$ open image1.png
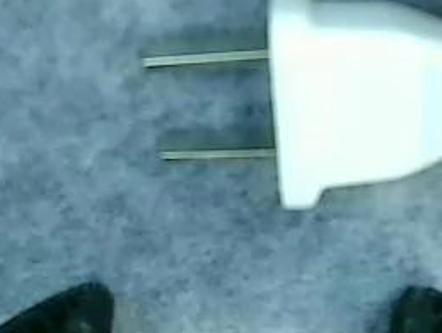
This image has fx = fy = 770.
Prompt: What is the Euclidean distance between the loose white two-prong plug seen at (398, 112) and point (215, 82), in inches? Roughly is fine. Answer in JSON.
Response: {"value_in": 1}

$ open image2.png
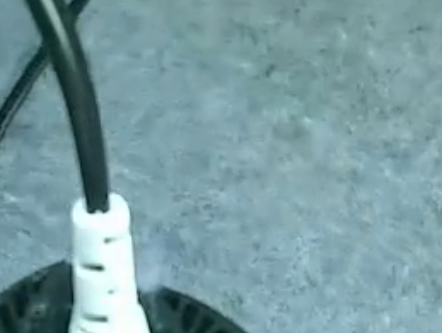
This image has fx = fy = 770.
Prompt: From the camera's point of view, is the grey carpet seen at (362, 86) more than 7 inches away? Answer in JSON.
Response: {"value": true}

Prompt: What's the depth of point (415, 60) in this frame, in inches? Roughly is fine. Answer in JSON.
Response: {"value_in": 11}

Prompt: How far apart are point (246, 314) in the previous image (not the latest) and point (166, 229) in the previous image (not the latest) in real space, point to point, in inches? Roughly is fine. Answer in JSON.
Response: {"value_in": 1}

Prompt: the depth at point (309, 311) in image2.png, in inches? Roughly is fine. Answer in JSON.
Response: {"value_in": 11}

